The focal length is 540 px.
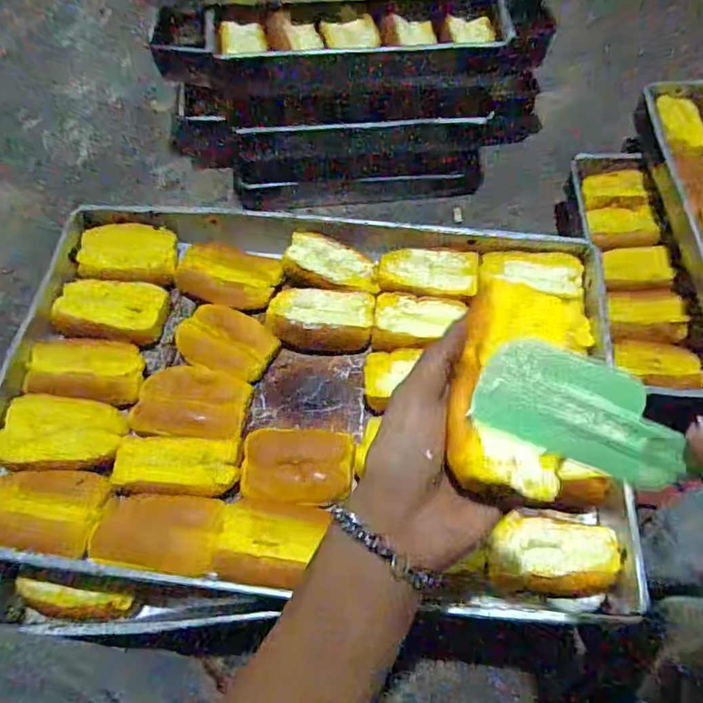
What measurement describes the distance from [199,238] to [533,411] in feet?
1.839

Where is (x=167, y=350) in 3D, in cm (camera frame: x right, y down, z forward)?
(-21.5, -0.1, 63.0)

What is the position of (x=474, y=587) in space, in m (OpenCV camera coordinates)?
(0.104, 0.199, 0.453)

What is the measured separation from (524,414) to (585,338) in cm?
36.8

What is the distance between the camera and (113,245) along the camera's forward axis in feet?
2.139

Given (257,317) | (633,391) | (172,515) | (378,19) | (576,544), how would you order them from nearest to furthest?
1. (633,391)
2. (576,544)
3. (172,515)
4. (257,317)
5. (378,19)

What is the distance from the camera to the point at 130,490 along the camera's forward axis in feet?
1.747

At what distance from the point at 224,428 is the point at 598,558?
0.381 meters

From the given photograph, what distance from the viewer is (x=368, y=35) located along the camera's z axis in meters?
0.778

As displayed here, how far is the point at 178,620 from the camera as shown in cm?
54.0

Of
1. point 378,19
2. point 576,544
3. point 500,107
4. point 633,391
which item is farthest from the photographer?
point 500,107

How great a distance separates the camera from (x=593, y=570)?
18.33 inches

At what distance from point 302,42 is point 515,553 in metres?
0.721

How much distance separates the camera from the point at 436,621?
0.430 metres

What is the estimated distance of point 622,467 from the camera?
0.805 feet

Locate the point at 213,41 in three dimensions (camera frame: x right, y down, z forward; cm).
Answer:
(-19.7, -44.1, 76.8)

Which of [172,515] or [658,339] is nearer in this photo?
[172,515]

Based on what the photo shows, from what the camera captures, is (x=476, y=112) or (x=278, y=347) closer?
(x=278, y=347)

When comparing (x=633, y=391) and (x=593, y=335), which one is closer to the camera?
(x=633, y=391)

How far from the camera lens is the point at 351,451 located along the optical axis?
23.45 inches

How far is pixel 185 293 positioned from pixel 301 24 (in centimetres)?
42.8

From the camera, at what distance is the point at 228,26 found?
0.758 meters

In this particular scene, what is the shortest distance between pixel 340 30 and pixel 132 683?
842 mm
